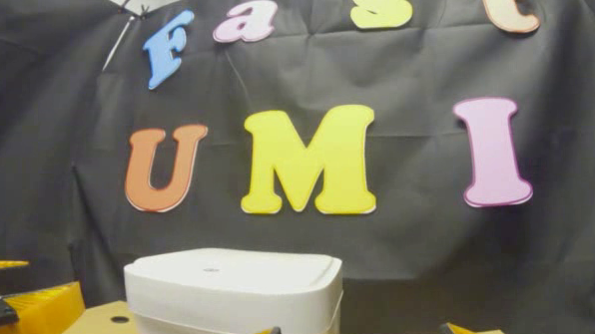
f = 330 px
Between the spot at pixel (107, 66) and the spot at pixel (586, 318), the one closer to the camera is the spot at pixel (586, 318).
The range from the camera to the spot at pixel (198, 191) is 0.88 metres.
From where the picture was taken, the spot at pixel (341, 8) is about 0.90 metres away.
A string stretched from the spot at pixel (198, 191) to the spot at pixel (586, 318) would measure 1.12 metres.
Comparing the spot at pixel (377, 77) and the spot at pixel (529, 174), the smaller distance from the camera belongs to the spot at pixel (529, 174).
